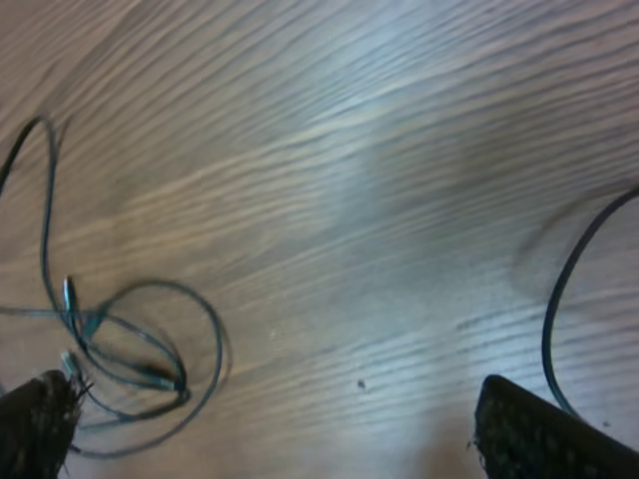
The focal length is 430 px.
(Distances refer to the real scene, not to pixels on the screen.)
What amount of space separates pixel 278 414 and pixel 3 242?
0.306 meters

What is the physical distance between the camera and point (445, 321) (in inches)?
12.14

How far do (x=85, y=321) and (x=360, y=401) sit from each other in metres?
0.264

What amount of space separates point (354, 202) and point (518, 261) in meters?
0.109

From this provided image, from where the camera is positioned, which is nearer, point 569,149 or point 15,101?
point 569,149

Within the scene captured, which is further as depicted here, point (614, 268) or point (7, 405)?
point (614, 268)

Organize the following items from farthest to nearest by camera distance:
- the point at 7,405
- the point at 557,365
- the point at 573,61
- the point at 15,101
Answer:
1. the point at 15,101
2. the point at 557,365
3. the point at 573,61
4. the point at 7,405

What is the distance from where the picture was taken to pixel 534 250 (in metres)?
0.278

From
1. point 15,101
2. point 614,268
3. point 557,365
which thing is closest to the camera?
point 614,268

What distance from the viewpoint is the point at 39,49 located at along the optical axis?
31.1 centimetres

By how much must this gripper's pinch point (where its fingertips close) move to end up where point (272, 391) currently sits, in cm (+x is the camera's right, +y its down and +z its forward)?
(-3.2, 9.6, 27.2)

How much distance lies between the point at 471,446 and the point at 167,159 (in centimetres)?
31.7

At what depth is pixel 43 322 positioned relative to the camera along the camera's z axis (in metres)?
0.409

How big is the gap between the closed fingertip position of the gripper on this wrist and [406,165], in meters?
0.211

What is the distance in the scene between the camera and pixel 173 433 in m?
0.415

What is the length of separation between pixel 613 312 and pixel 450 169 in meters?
0.133

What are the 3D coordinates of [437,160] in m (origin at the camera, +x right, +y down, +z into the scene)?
(0.072, -0.049, 0.273)

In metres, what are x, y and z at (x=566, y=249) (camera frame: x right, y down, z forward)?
(0.149, 0.006, 0.274)

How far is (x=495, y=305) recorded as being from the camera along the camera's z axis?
0.296 metres

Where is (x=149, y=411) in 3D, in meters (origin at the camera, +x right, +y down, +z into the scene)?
(-0.168, 0.171, 0.413)

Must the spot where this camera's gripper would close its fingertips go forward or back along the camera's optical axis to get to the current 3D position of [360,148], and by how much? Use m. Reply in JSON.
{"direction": "forward", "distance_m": 0.187}

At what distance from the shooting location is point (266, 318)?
343 mm

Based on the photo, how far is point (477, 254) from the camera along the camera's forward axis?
0.288m

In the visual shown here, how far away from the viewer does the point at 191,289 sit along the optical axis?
35.1 centimetres

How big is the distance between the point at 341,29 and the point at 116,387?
0.380m

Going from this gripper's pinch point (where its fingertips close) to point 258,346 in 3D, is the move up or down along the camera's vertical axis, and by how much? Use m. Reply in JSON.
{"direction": "down", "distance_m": 0.054}

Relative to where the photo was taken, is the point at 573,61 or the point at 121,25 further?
the point at 121,25
